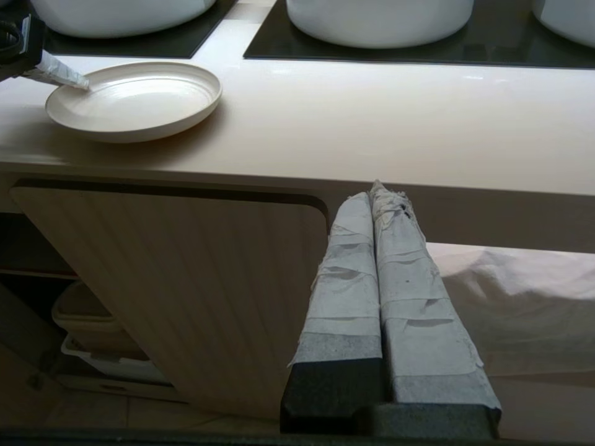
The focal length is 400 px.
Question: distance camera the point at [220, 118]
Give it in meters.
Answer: about 0.477 m

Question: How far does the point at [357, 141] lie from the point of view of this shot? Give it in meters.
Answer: about 0.424 m

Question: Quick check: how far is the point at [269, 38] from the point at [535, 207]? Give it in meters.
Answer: about 0.466 m

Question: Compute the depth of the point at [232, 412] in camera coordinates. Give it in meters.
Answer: about 1.056 m

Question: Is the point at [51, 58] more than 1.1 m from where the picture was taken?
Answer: nope

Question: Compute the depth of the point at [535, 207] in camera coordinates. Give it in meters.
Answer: about 0.362 m

